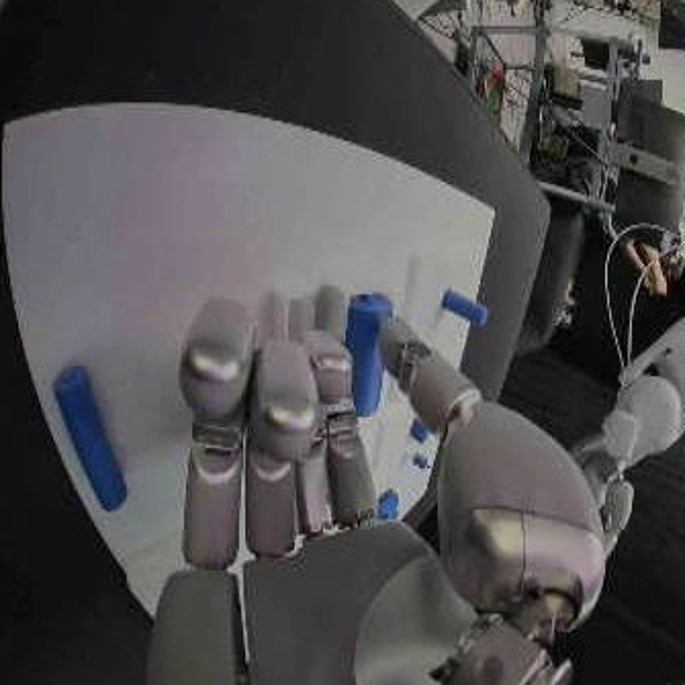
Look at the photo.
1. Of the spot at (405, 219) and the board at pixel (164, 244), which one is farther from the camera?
The spot at (405, 219).
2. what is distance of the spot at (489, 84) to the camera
105.8 cm.
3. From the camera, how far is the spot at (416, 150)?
17.2 cm.
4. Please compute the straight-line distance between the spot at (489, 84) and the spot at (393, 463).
156.2 cm.
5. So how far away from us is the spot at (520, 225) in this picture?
37.0 cm.
